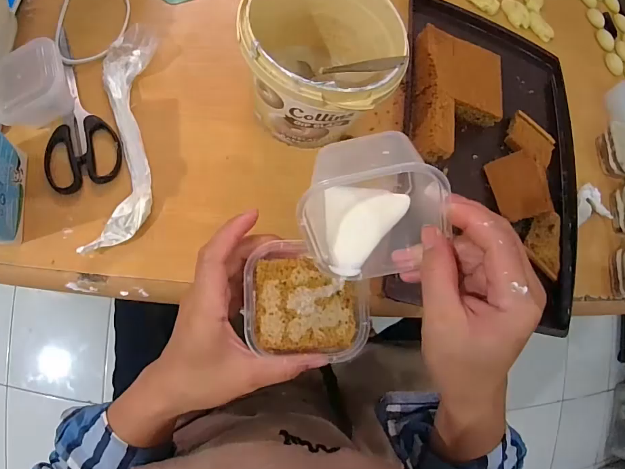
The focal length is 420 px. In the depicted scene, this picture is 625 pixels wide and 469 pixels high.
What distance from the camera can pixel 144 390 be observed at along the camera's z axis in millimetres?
262

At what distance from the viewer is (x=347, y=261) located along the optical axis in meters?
0.24

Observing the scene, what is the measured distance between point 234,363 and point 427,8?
1.502 ft

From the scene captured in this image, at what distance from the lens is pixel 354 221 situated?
24.9cm

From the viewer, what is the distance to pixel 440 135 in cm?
37.3

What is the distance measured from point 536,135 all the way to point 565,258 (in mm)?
136

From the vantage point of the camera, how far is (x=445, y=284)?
0.21 metres

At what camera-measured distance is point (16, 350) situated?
876 mm

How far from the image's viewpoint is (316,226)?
24.4 centimetres

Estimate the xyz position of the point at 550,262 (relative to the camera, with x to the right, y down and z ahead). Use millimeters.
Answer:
(264, 29, 402)

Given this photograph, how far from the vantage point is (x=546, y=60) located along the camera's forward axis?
0.49m

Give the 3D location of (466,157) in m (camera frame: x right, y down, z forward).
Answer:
(0.170, -0.081, 0.427)

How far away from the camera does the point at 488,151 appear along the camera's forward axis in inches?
16.93

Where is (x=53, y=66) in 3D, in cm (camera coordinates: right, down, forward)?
(-21.8, -15.2, 29.2)

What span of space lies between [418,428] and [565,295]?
8.87 inches

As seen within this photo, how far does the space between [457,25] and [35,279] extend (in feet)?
1.82

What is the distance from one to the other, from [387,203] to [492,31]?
0.39m
